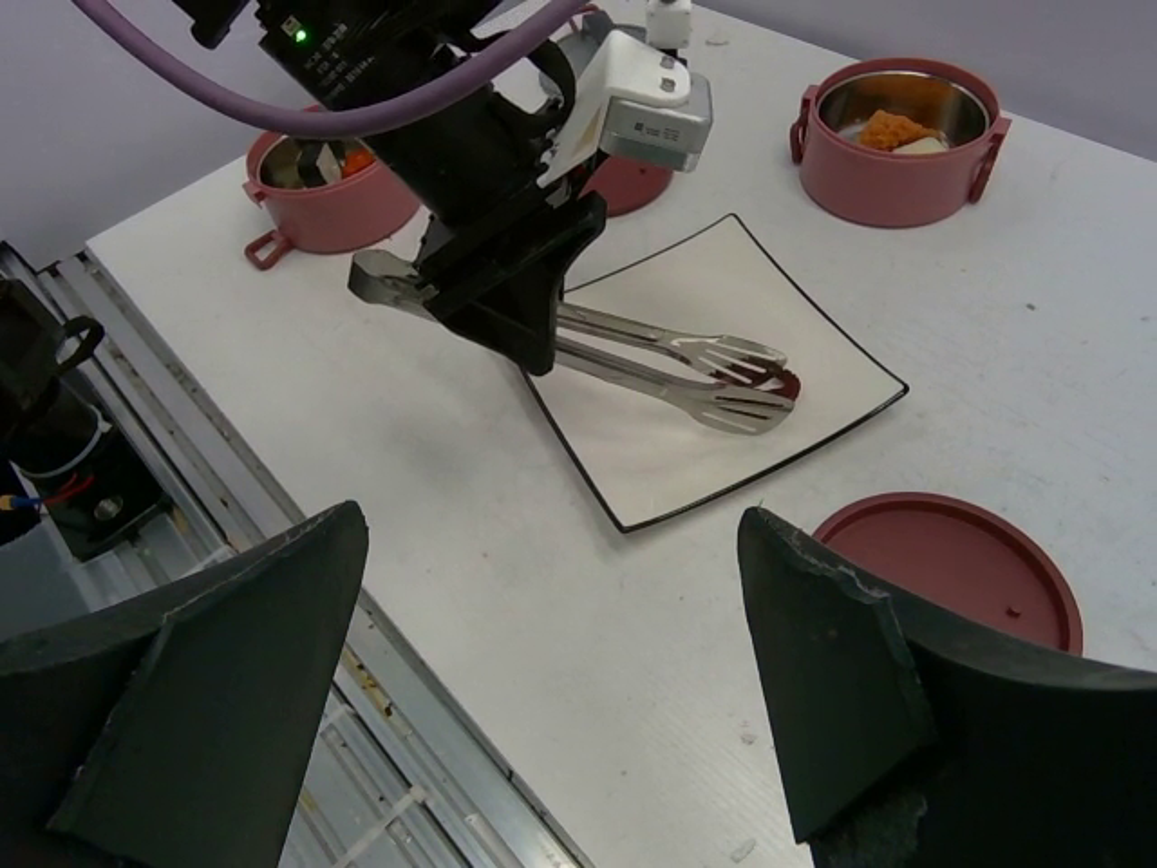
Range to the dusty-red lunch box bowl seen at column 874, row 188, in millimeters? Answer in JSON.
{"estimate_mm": 556}
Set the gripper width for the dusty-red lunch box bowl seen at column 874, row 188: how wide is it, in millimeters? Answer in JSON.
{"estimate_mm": 165}
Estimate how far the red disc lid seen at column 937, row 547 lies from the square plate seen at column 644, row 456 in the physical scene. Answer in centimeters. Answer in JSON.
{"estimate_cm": 18.5}
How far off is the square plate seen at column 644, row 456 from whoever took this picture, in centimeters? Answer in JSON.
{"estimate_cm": 47.1}
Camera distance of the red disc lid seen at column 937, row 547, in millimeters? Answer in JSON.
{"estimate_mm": 415}
